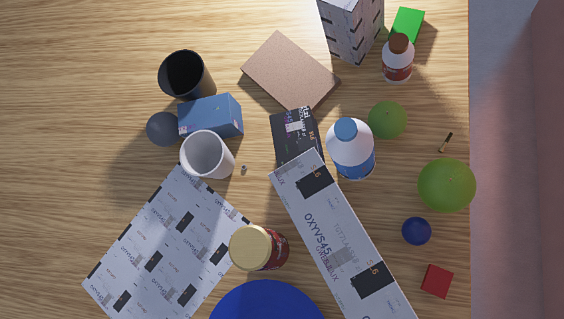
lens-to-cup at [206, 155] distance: 754 mm
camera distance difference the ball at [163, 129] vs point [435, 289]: 140 mm
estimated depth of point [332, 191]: 394 mm
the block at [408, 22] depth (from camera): 707 mm
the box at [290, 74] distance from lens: 746 mm
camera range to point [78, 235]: 795 mm
